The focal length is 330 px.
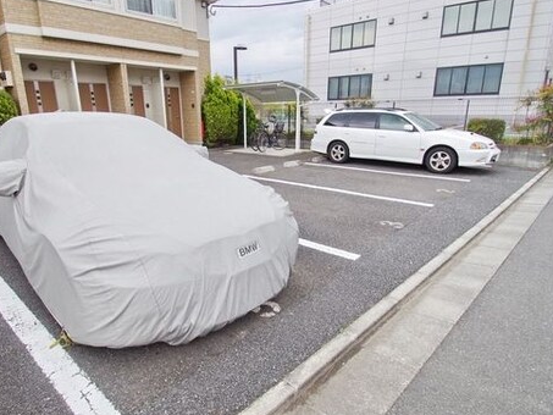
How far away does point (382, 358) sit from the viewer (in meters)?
2.30

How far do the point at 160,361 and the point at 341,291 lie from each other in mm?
1603

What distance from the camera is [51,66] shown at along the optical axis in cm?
912

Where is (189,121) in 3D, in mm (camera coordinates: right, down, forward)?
(-3300, -3276, 12361)

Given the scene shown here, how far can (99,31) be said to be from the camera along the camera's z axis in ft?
29.4

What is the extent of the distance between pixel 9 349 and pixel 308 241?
293cm

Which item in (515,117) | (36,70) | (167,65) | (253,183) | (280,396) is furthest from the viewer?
(515,117)

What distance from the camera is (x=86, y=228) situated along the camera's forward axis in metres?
2.09

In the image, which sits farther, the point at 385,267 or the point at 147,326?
the point at 385,267

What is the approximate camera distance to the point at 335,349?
7.43 feet

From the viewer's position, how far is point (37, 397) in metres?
1.81

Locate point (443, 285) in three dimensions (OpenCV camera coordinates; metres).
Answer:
(1.58, 0.73, 3.27)

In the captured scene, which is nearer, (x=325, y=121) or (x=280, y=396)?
(x=280, y=396)

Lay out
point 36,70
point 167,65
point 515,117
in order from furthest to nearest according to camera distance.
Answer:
point 515,117, point 167,65, point 36,70

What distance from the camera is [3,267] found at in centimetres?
319

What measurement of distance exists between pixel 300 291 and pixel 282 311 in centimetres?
37

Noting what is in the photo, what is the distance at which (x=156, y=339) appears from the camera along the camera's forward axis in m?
2.05

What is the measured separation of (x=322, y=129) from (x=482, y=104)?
11530 mm

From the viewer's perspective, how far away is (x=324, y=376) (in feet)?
6.98

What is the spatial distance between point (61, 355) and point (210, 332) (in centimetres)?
95

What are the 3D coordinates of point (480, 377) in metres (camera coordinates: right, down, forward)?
(1.26, 1.05, 2.17)

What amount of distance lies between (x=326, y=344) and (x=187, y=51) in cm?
1165

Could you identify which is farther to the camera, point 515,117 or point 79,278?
point 515,117
